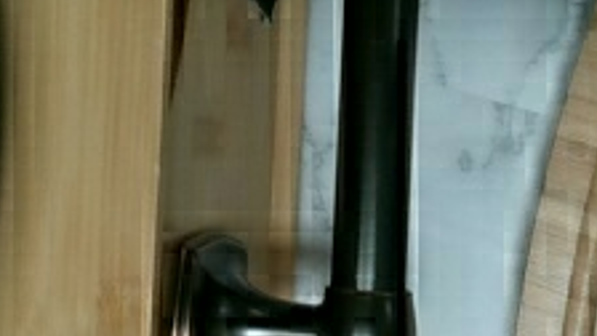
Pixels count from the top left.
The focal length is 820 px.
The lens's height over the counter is 31.1 cm.
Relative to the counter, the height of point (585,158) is 1.9 cm.
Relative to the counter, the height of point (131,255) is 12.9 cm.
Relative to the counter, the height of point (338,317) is 9.0 cm.
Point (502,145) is 0.0 cm above the counter.
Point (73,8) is 12.8 cm above the counter.
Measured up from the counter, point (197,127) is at 9.4 cm.
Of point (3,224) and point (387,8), point (387,8) is lower.
